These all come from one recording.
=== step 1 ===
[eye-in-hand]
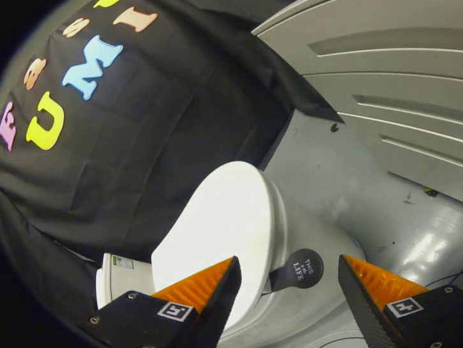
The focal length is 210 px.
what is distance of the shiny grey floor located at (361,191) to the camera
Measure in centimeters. 52.5 centimetres.
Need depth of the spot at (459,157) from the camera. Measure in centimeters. 15.1 centimetres.
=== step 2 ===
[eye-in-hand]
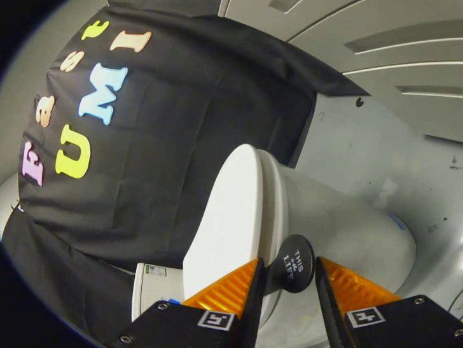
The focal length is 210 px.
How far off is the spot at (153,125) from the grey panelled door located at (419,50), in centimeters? 107.6 centimetres.
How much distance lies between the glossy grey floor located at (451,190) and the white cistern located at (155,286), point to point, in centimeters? 74.0 centimetres.
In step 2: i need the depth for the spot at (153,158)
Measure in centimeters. 103.2 centimetres.
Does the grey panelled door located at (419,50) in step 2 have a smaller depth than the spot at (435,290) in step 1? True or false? False.
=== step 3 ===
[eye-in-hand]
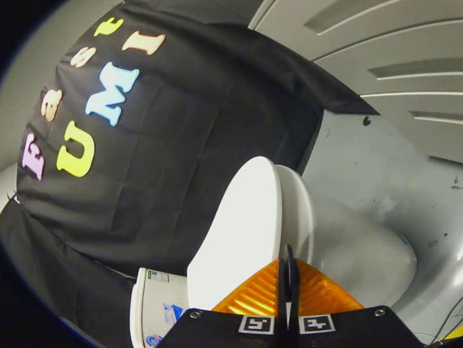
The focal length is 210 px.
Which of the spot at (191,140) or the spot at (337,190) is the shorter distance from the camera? The spot at (337,190).
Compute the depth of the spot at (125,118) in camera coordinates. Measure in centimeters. 100.8 centimetres.
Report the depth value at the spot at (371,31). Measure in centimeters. 12.8 centimetres.
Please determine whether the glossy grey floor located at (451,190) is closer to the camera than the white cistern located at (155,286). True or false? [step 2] True.
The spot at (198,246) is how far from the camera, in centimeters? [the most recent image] 110.4 centimetres.
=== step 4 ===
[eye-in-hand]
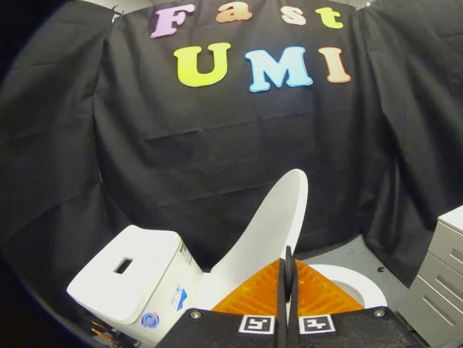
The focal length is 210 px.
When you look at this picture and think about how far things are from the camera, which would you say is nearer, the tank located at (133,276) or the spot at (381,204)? The tank located at (133,276).
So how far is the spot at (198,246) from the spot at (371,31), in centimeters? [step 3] 120.7 centimetres.
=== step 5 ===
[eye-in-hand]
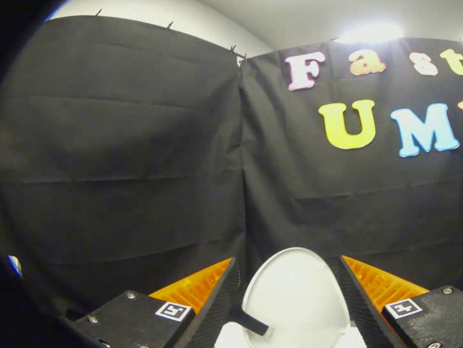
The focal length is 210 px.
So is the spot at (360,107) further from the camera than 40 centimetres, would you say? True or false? True.
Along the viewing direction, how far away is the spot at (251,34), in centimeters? 238.9 centimetres.
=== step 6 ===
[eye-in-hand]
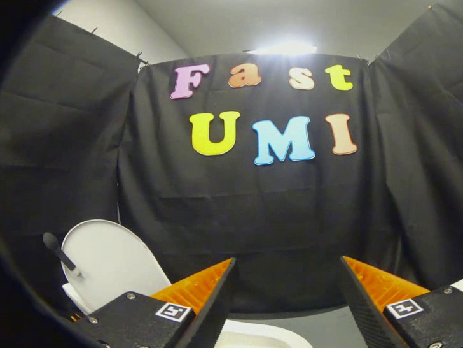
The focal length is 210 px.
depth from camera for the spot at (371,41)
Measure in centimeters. 200.1 centimetres.
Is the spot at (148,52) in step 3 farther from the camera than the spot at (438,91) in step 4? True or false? True.
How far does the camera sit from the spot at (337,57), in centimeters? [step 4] 100.4 centimetres.
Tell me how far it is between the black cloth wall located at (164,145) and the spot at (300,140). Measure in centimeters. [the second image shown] 67.3 centimetres.
